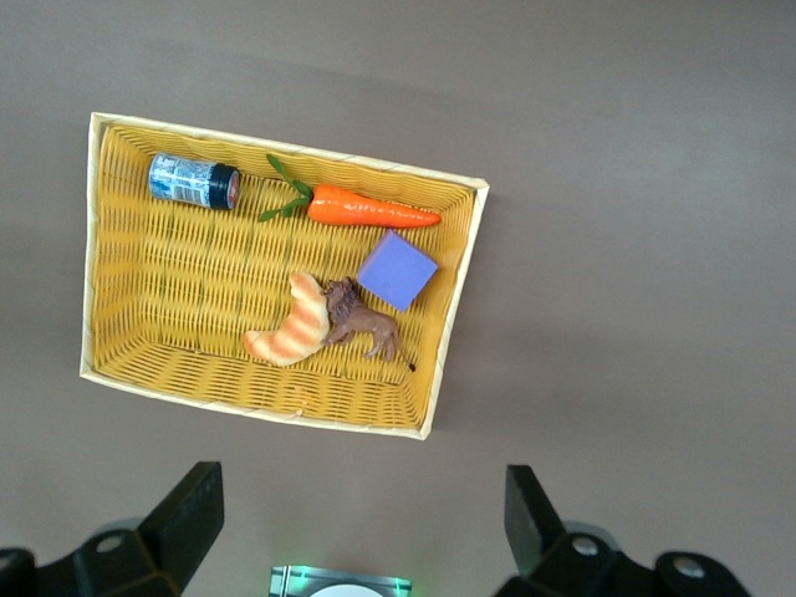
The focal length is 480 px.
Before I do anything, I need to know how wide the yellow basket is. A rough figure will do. 38 cm.
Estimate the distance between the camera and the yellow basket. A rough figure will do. 49 cm.
